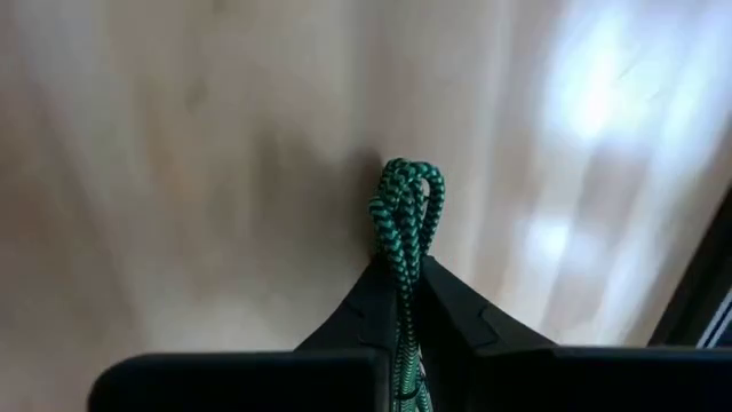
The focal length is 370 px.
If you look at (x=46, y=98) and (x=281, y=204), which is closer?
(x=46, y=98)

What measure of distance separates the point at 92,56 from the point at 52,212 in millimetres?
35

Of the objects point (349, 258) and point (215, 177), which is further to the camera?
point (349, 258)

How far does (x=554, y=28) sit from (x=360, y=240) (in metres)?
0.082

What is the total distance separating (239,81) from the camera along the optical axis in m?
0.081

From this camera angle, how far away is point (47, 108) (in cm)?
7.1

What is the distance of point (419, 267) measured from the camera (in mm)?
94

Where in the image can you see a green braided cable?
(405,218)

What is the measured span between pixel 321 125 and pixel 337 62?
15mm

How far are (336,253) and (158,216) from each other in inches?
1.94

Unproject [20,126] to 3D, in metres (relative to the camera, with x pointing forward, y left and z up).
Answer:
(0.071, 0.068, 0.016)

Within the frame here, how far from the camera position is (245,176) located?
9.2 centimetres

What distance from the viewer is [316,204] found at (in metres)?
0.103

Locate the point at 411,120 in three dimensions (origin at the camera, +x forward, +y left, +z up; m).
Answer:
(0.101, -0.011, 0.024)

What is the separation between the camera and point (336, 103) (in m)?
0.091

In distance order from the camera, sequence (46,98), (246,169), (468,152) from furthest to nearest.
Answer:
(468,152)
(246,169)
(46,98)

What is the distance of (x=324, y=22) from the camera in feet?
0.267

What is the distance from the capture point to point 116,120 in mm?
76
